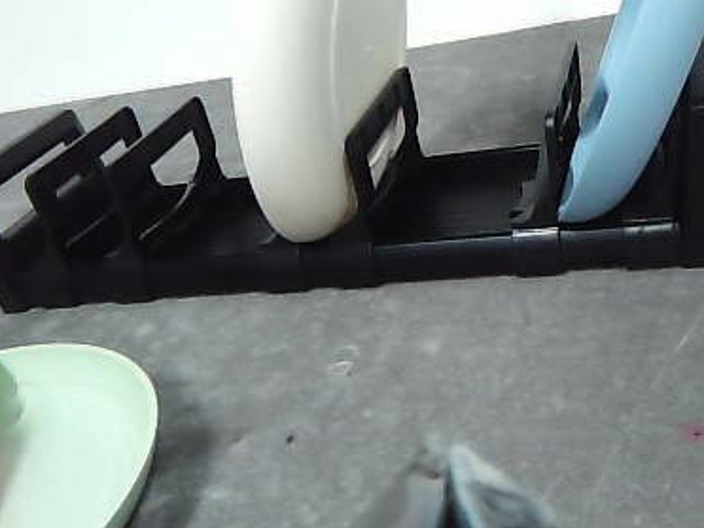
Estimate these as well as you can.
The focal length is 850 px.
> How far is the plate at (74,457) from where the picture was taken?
Somewhere near 0.374 m.
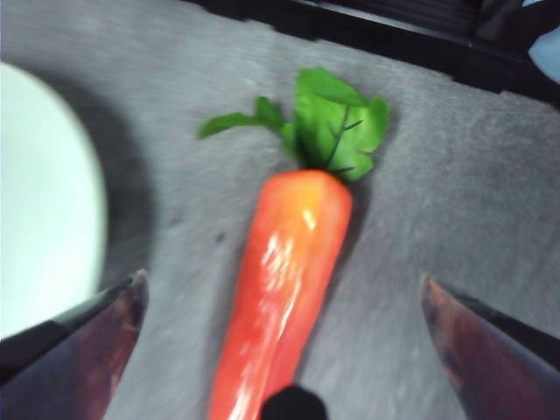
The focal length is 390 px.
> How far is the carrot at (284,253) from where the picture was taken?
Somewhere near 0.151 m.
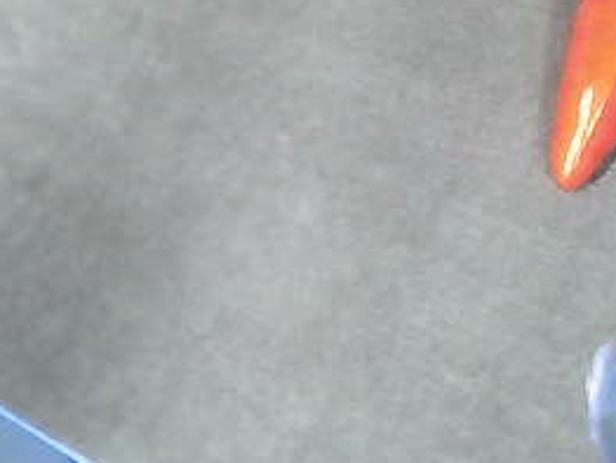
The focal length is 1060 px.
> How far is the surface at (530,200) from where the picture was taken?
Somewhere near 0.356 m.
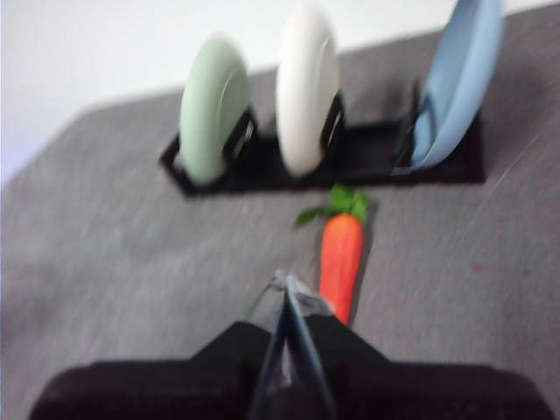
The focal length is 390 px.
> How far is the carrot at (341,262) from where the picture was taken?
Somewhere near 0.373 m.
